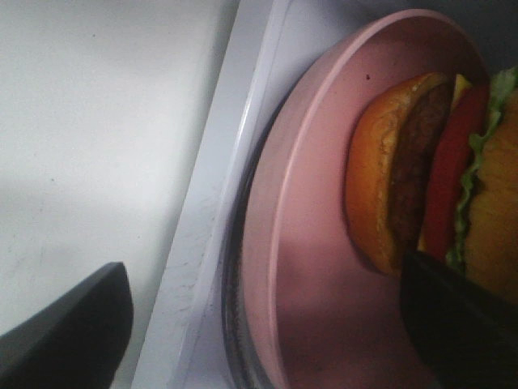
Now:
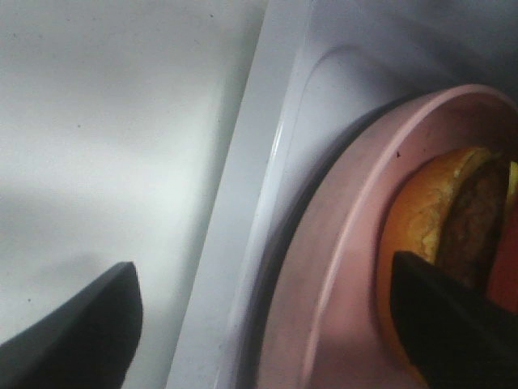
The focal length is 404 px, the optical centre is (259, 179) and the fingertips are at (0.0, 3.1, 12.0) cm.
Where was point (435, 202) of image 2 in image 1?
[394, 108]
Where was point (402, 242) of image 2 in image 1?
[366, 143]
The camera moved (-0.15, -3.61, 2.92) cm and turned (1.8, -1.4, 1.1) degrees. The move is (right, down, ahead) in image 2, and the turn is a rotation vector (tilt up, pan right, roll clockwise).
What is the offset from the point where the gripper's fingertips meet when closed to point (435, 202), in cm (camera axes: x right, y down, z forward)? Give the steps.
Same point in image 1: (394, 108)
Lens distortion: small
With the camera's turn undone = (394, 108) rotated by (-1.8, 1.4, -1.1) degrees = (403, 118)
Disparity in y = 118 - 202 = -84 px
Pixels from centre = 118 - 179 = -61 px
Depth = (focal length × move down - pixels from centre × move ahead) / disparity = (404 × (-3.61) - (-61) × 2.92) / (-84) = (-1458.44 - (-178.12)) / (-84) = -1280.32 / (-84) = 15.2 cm
Right of the camera = (x - centre x) × depth / focal length = (435 - 259) × 15.2 / 404 = 6.6 cm
Down from the camera = (y - centre y) × depth / focal length = (202 - 179) × 15.2 / 404 = 0.9 cm
Offset = (right, down, depth) - fingertips = (6.6, 0.9, 15.2) - (0.0, 3.1, 12.0) = (6.6, -2.2, 3.2) cm
Would closing now pinch that exact spot? no
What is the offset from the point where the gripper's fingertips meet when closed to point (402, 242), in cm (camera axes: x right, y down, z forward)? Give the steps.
Same point in image 1: (366, 143)
Lens distortion: small
With the camera's turn undone = (366, 143) rotated by (-1.8, 1.4, -1.1) degrees = (376, 153)
Disparity in y = 153 - 242 = -89 px
Pixels from centre = 153 - 179 = -26 px
Depth = (focal length × move down - pixels from centre × move ahead) / disparity = (404 × (-3.61) - (-26) × 2.92) / (-89) = (-1458.44 - (-75.92)) / (-89) = -1382.52 / (-89) = 15.5 cm
Right of the camera = (x - centre x) × depth / focal length = (402 - 259) × 15.5 / 404 = 5.5 cm
Down from the camera = (y - centre y) × depth / focal length = (242 - 179) × 15.5 / 404 = 2.4 cm
Offset = (right, down, depth) - fingertips = (5.5, 2.4, 15.5) - (0.0, 3.1, 12.0) = (5.5, -0.7, 3.5) cm
Would closing now pinch that exact spot? no
